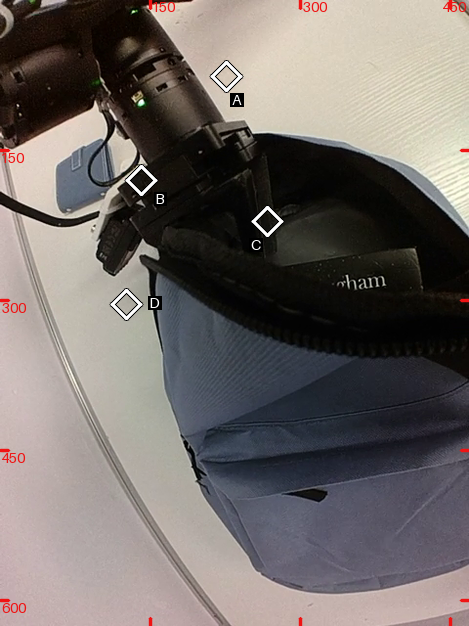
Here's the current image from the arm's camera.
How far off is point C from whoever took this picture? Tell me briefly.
Around 6.9 inches.
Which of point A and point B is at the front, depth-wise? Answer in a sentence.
Pretty sure it's point B.
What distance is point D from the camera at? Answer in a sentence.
Its depth is about 16.4 inches.
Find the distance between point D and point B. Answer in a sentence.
That's roughly 10.8 inches.
